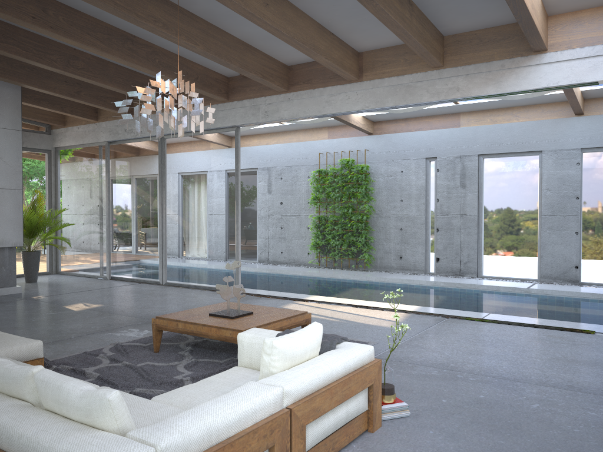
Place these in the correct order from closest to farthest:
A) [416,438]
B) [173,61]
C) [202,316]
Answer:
[416,438], [202,316], [173,61]

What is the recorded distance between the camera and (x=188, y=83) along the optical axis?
4223mm

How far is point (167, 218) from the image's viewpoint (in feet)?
31.2

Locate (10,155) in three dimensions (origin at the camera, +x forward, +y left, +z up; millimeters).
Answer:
(8475, 4716, 1142)

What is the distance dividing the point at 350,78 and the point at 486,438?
17.0 feet

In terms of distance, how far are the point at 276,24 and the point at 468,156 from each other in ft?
20.5

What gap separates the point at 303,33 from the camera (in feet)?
19.6

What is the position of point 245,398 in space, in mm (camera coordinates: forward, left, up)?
(2253, 240, -743)

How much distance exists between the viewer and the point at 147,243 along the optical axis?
9.83 meters

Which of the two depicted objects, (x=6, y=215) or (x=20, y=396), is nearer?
(x=20, y=396)

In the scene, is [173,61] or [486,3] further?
[173,61]

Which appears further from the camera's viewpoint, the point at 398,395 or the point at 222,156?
the point at 222,156

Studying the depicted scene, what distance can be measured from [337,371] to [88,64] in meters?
6.63

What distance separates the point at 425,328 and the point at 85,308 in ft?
15.1

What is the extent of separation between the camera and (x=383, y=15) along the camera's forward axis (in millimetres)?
5128

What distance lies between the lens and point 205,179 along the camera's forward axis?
898cm

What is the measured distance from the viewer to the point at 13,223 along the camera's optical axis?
853cm

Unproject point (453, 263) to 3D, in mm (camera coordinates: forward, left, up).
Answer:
(10794, -3134, -773)

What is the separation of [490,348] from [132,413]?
3647mm

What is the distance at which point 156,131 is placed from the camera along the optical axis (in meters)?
4.21

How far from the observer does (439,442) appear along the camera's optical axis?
3.00 meters

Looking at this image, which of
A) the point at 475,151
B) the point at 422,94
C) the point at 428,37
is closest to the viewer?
the point at 428,37

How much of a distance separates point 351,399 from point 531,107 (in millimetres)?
8784
